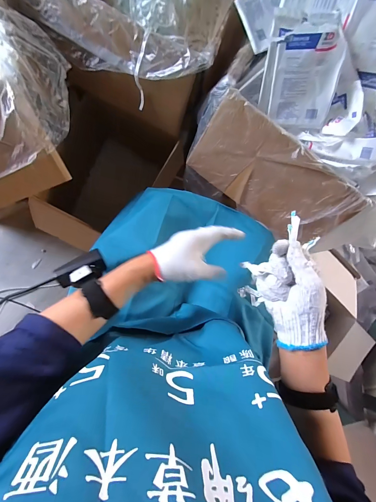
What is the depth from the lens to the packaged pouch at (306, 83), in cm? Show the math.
Edge pixels: (312, 26), (299, 129)
True span across the line of sight ~ 21.4 cm
Apparent span = sqrt((312 - 299)**2 + (129 - 26)**2) = 104 px
Focal length ~ 240 px
Depth = focal length * true span / apparent span = 240 * 21.4 / 104 = 49.4 cm
